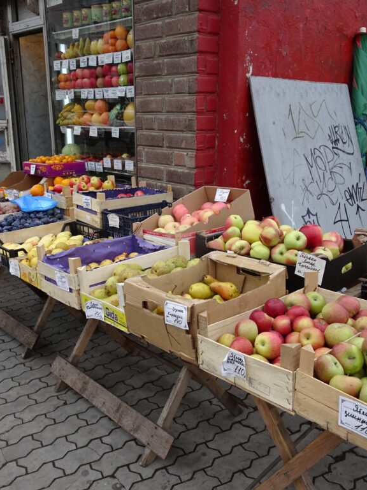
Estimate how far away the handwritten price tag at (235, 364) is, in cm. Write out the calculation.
Opposite edges: (233, 350), (233, 377)
Real size ~ 11.5 cm
Apparent size = 377 - 350 = 27 px
Focal length ~ 450 px
Depth = focal length * real size / apparent size = 450 * 11.5 / 27 = 191.7 cm
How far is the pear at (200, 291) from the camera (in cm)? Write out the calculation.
Opposite edges: (188, 291), (212, 292)
Real size ~ 13.8 cm
Apparent size = sqrt((212 - 188)**2 + (292 - 291)**2) = 24 px
Depth = focal length * real size / apparent size = 450 * 13.8 / 24 = 258.8 cm
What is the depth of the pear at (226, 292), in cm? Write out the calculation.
Opposite edges: (215, 281), (235, 297)
Real size ~ 14.7 cm
Apparent size = sqrt((235 - 215)**2 + (297 - 281)**2) = 26 px
Depth = focal length * real size / apparent size = 450 * 14.7 / 26 = 254.4 cm
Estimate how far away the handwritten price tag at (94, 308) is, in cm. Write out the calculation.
Opposite edges: (94, 299), (94, 319)
Real size ~ 12.2 cm
Apparent size = 319 - 299 = 20 px
Depth = focal length * real size / apparent size = 450 * 12.2 / 20 = 274.5 cm
